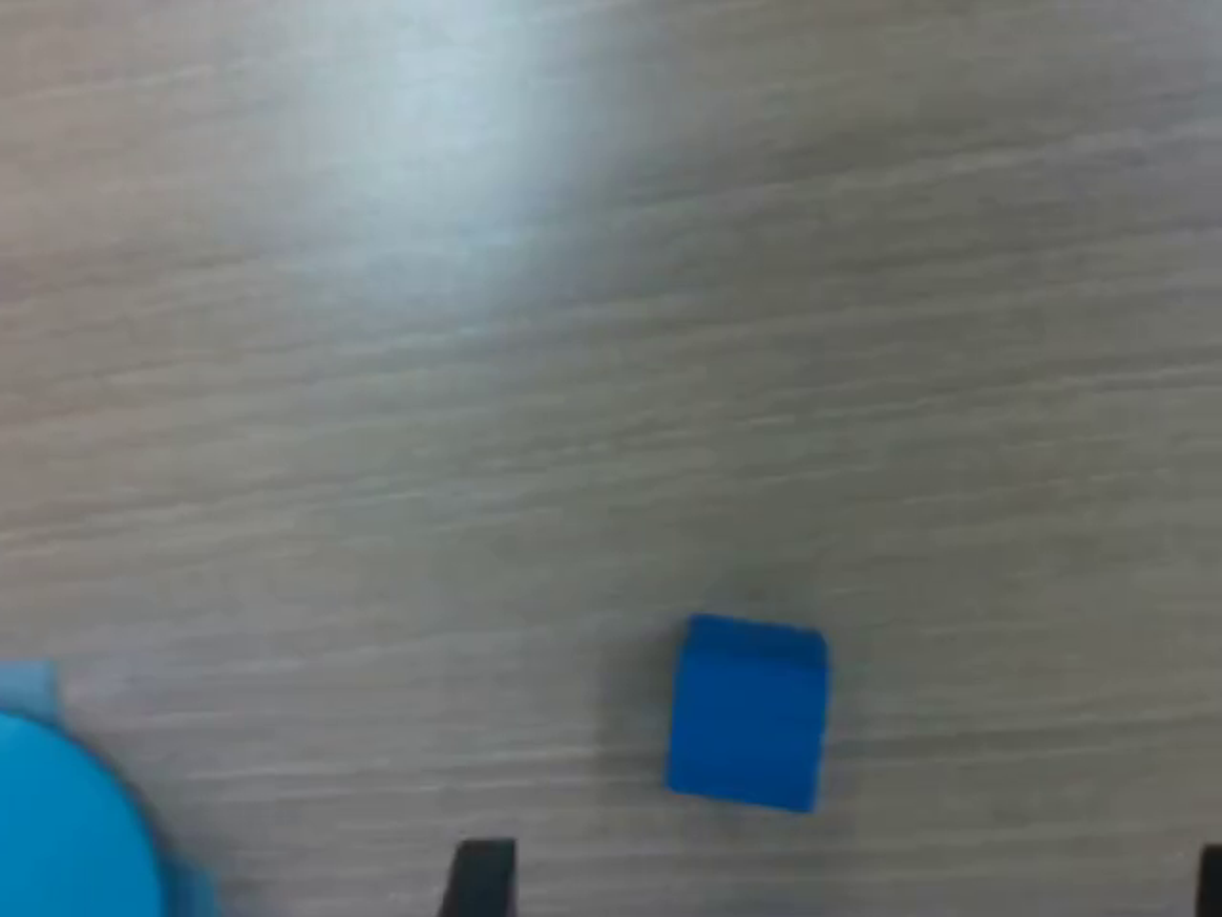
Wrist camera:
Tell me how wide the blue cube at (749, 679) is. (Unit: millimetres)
It measures about 25mm.
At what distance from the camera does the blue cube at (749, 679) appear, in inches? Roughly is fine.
The blue cube at (749, 679) sits about 8in away.
